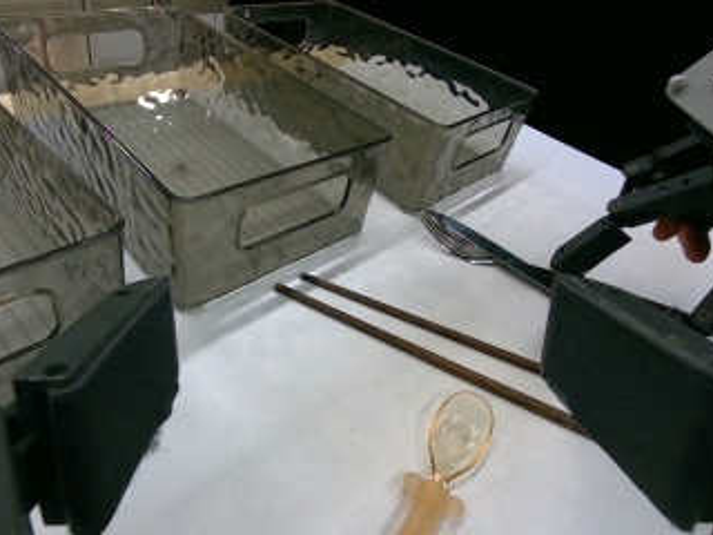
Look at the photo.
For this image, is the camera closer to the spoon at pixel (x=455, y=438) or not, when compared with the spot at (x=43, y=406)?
No
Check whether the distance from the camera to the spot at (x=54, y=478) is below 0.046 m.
No
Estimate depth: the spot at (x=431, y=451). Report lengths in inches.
About 9 in
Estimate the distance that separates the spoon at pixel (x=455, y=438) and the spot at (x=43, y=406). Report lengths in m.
About 0.21 m
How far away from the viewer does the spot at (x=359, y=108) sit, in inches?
About 15 in
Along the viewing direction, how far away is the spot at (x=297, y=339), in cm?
About 27 cm
